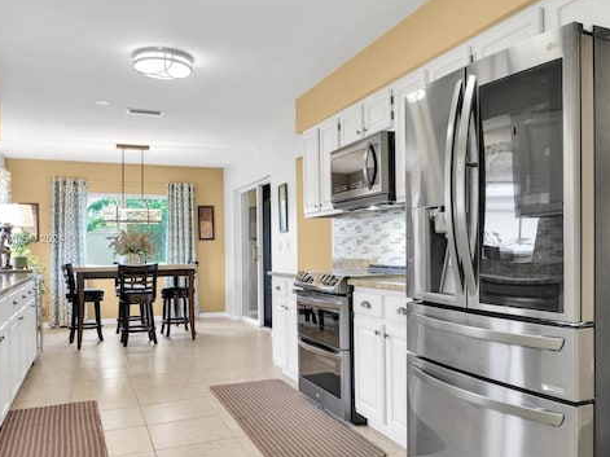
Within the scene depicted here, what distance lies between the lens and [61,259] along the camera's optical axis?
798cm

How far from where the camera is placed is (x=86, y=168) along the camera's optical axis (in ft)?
27.1

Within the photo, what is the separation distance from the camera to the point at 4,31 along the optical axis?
3.43 metres

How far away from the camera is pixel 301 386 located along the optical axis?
4.01m

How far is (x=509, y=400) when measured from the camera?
1.83 m

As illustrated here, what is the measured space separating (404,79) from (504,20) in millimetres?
869

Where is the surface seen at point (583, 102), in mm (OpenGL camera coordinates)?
(863, 389, -1656)

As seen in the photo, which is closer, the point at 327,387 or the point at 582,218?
the point at 582,218

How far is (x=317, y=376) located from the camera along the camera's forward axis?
3.71m

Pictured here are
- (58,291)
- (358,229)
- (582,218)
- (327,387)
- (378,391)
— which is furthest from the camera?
(58,291)

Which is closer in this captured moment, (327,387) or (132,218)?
(327,387)

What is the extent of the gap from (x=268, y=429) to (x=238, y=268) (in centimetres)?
523

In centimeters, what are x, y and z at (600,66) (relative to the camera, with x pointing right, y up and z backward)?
(93, 51, -168)

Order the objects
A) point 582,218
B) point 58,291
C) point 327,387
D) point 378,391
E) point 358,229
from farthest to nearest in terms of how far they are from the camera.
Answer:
1. point 58,291
2. point 358,229
3. point 327,387
4. point 378,391
5. point 582,218

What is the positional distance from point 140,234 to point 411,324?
6.30 meters

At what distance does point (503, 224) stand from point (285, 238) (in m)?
4.45

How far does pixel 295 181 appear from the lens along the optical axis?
19.1 feet

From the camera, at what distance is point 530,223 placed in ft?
5.90

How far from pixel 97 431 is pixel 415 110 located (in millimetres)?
2660

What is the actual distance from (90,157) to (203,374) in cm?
453

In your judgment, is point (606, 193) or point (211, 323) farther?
point (211, 323)

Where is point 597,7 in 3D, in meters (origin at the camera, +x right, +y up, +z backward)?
(1.11, 0.84, -2.03)

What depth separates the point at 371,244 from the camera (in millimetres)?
4322
